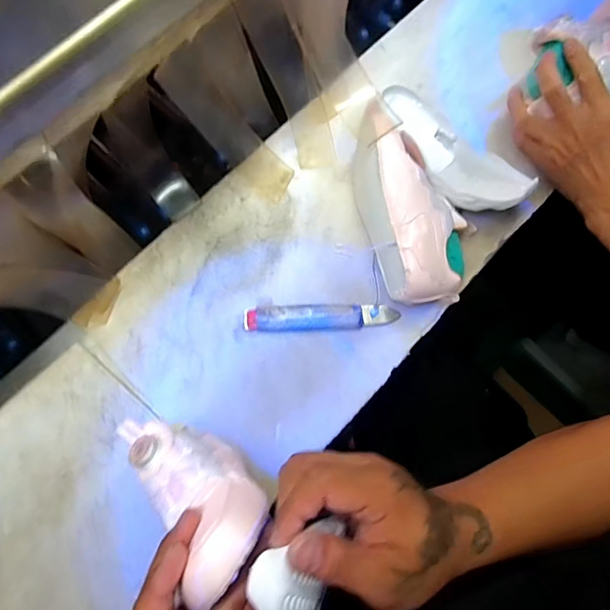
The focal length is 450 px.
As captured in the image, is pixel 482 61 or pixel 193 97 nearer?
pixel 193 97

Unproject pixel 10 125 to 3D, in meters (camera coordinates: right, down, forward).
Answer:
(-0.200, -0.122, 0.304)

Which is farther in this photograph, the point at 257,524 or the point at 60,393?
the point at 60,393

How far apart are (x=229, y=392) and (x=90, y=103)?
295 mm

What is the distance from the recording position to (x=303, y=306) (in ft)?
1.62

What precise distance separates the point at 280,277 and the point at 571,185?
0.33m

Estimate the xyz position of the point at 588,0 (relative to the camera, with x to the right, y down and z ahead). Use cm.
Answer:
(39.0, -41.8, 59.7)

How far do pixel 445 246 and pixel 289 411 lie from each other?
0.779 feet

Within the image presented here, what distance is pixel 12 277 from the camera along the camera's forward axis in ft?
1.33

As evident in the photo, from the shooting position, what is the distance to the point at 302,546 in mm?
247

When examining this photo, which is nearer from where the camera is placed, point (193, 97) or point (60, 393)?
point (193, 97)

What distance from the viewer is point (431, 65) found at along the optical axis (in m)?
0.56

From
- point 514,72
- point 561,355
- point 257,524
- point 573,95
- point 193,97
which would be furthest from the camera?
point 561,355

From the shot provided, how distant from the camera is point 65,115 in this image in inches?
12.75

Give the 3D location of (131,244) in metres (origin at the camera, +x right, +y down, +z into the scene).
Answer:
(-0.196, -0.068, 0.507)

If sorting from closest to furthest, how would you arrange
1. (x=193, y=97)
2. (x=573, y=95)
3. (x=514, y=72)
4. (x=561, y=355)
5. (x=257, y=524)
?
(x=257, y=524), (x=193, y=97), (x=573, y=95), (x=514, y=72), (x=561, y=355)

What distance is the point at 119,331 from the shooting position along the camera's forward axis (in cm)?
49.5

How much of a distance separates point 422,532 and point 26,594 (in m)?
0.41

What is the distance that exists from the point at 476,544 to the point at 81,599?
1.236ft

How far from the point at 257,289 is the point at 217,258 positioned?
0.197ft

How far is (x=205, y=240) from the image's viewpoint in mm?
519

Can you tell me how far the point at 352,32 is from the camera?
63.8 cm

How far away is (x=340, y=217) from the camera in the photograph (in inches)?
20.43
